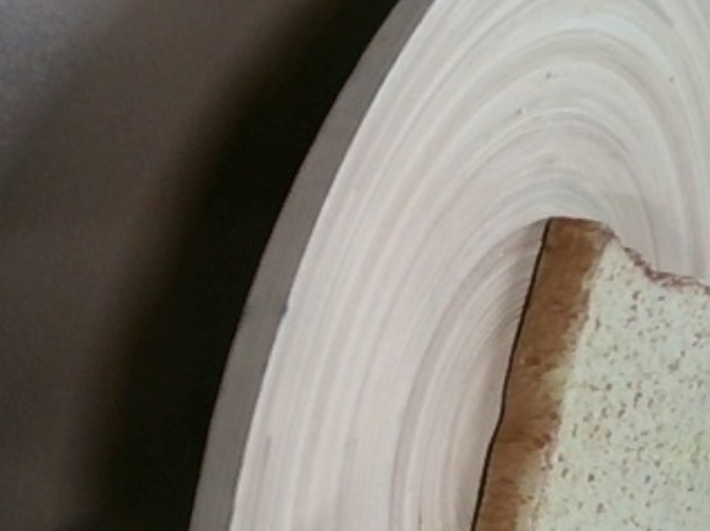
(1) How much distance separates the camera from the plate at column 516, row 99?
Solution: 212 millimetres
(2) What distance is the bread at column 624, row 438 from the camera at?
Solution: 267 millimetres
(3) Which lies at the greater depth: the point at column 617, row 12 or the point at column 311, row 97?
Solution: The point at column 617, row 12
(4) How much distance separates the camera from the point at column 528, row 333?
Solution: 247 millimetres
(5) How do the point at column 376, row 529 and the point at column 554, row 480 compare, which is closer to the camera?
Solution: The point at column 376, row 529
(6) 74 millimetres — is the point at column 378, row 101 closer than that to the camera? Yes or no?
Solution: No
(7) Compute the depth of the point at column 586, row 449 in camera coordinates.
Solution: 253 millimetres
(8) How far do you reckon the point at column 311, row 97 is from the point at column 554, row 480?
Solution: 128 millimetres
